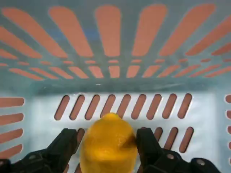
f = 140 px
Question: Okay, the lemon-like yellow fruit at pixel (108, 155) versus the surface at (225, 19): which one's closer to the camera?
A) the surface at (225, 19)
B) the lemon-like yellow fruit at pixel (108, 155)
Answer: A)

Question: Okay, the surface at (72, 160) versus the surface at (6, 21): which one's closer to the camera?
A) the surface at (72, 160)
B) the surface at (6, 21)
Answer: B)

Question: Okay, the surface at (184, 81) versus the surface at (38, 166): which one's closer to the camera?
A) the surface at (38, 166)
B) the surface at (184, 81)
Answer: A)

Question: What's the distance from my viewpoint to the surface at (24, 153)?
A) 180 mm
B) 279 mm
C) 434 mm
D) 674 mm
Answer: A)

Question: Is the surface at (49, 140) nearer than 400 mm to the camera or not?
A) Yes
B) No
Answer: A)

